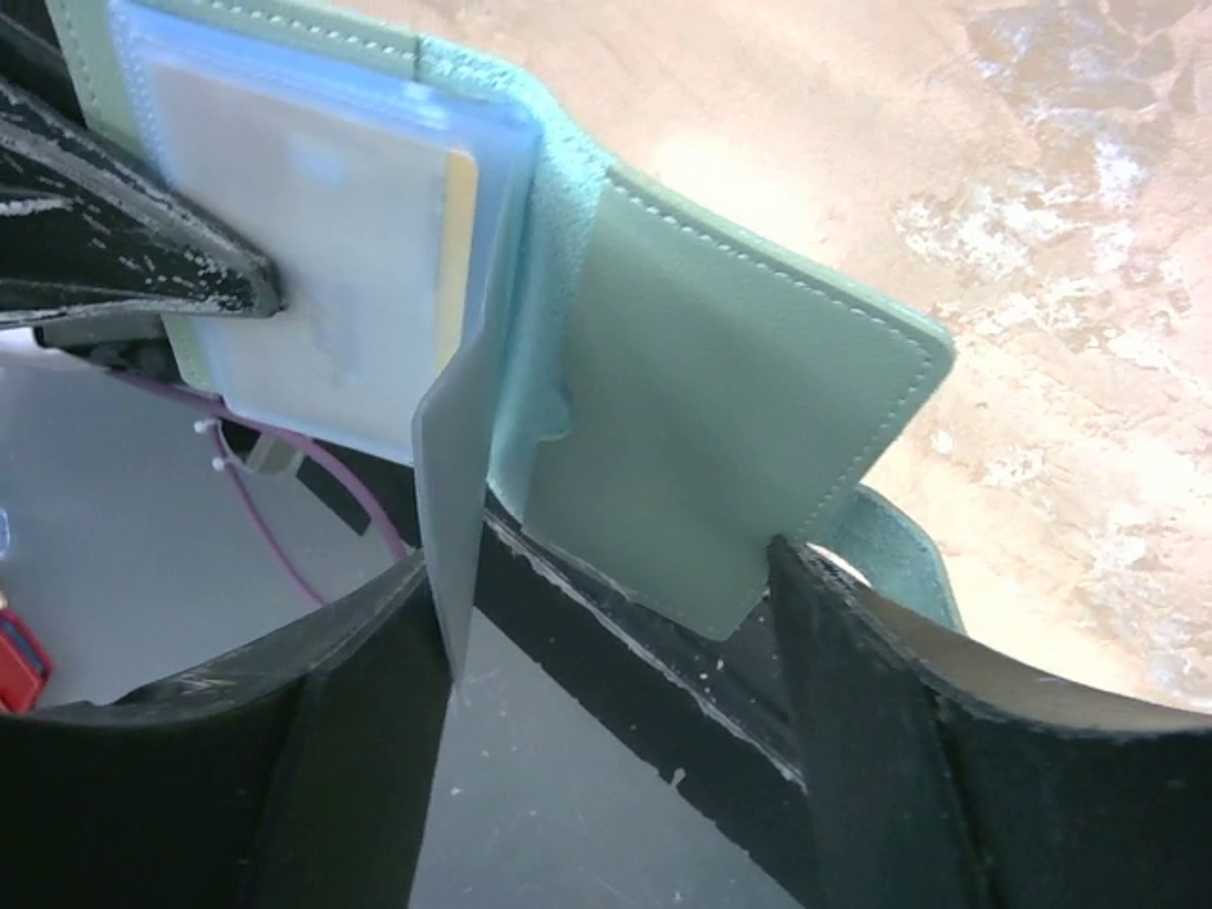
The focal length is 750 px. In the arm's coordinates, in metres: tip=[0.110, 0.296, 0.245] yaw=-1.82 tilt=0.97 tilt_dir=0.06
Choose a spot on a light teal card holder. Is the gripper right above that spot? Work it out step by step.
Light teal card holder: pixel (705, 387)
Where the gripper would land: (643, 549)
Gap right in the picture ≈ 0.024 m
Gap up in the picture ≈ 0.031 m
Picture right, in the arm's axes = (cos(yaw), sin(yaw)) = (cos(-1.82), sin(-1.82)) = (-0.247, -0.969)
Picture up, in the arm's axes = (-sin(yaw), cos(yaw)) = (0.969, -0.247)
Move = gap right × picture right + gap up × picture up = 0.024 × (-0.247, -0.969) + 0.031 × (0.969, -0.247) = (0.024, -0.031) m
Goal = tip + move = (0.110, 0.296) + (0.024, -0.031) = (0.134, 0.265) m
Length of the move = √(0.024² + (-0.031)²) = 0.039 m
Lined up (within 0.02 m)? 0.039 ≥ 0.02, so no
